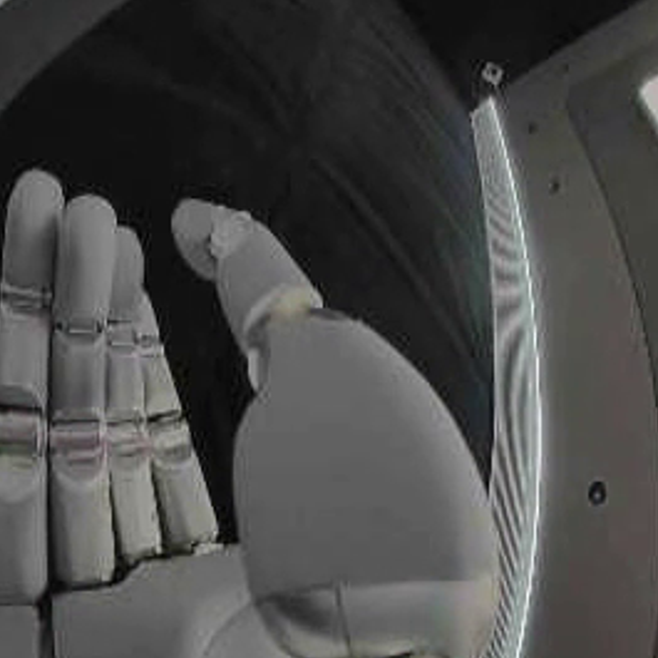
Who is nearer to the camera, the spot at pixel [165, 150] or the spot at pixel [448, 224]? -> spot at pixel [165, 150]
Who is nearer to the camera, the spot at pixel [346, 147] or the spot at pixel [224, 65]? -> spot at pixel [224, 65]
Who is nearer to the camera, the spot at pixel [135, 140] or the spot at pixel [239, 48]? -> spot at pixel [135, 140]
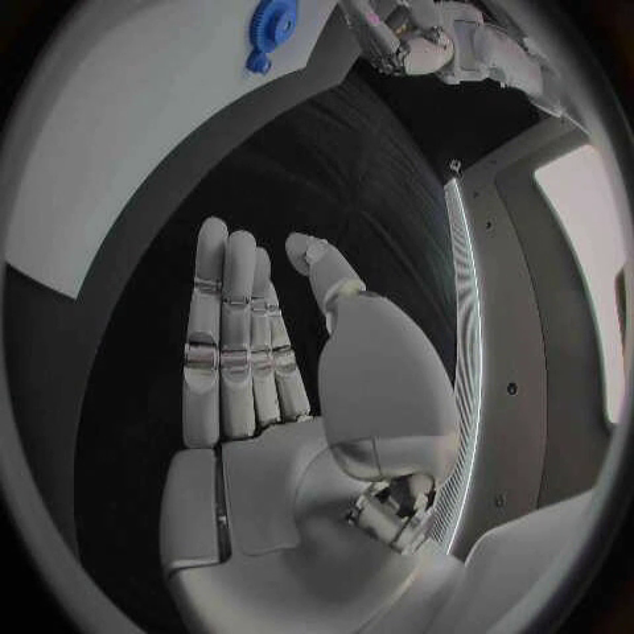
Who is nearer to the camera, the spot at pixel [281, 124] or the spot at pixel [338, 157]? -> spot at pixel [281, 124]
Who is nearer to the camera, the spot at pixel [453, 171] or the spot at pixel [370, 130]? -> spot at pixel [370, 130]
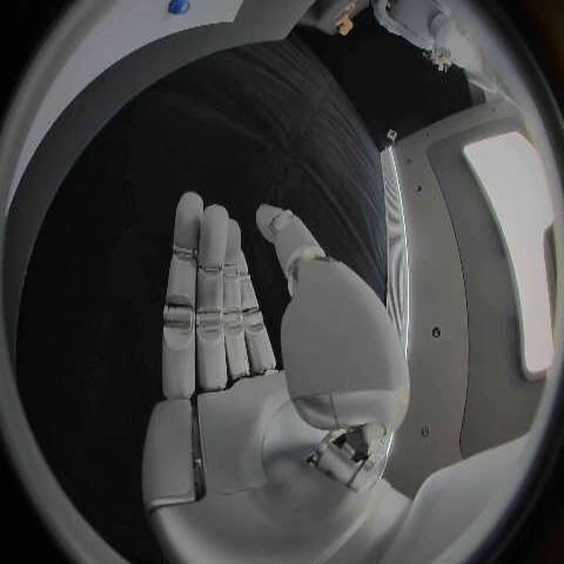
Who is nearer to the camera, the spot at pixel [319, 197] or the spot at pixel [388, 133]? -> spot at pixel [319, 197]
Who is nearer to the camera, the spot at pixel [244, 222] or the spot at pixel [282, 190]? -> spot at pixel [244, 222]
